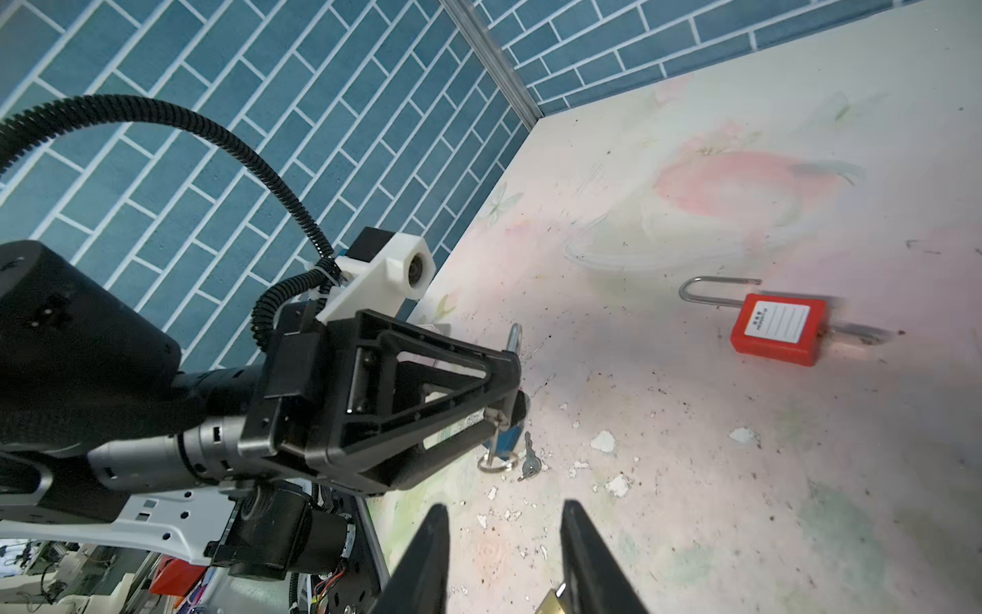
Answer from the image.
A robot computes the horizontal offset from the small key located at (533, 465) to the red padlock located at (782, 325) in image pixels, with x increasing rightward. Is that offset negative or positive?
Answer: positive
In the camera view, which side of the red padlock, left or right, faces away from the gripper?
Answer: right
